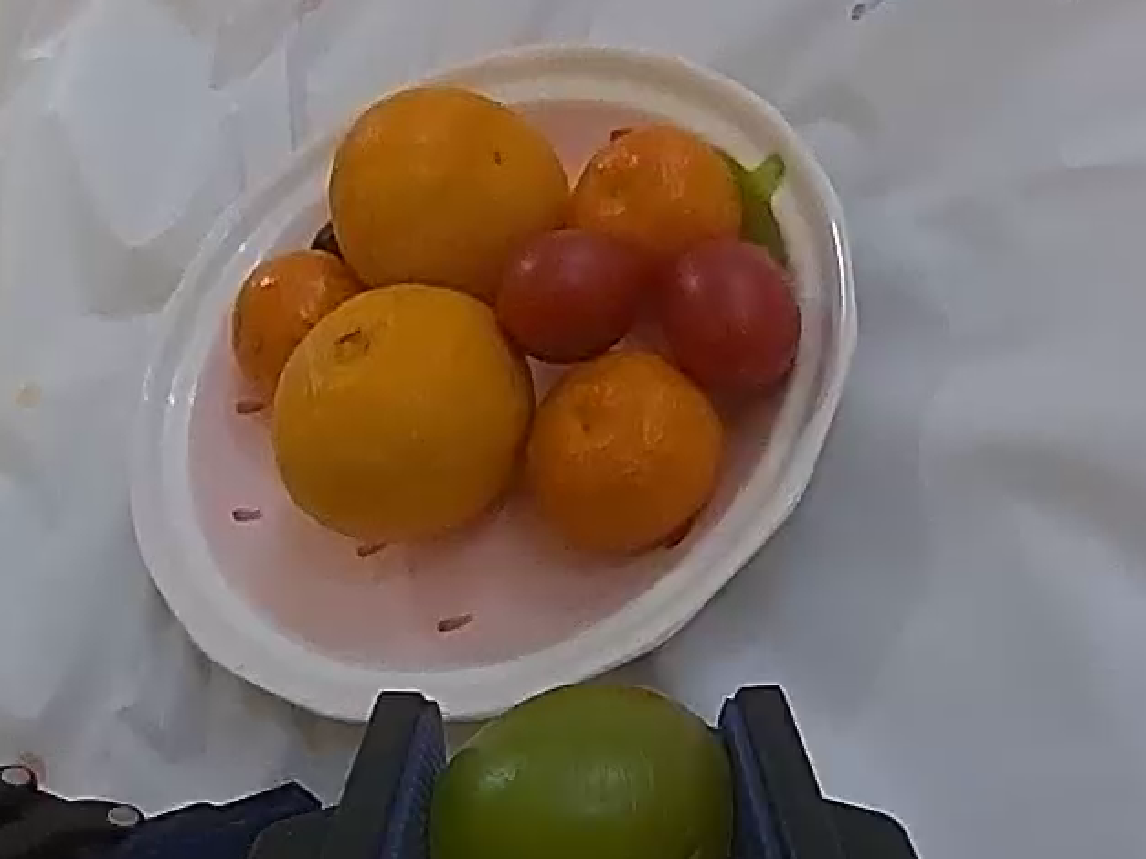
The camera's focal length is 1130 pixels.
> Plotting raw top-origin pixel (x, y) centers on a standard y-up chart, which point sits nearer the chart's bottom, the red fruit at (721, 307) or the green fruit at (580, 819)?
the red fruit
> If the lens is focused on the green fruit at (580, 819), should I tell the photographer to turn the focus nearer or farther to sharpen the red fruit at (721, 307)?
farther
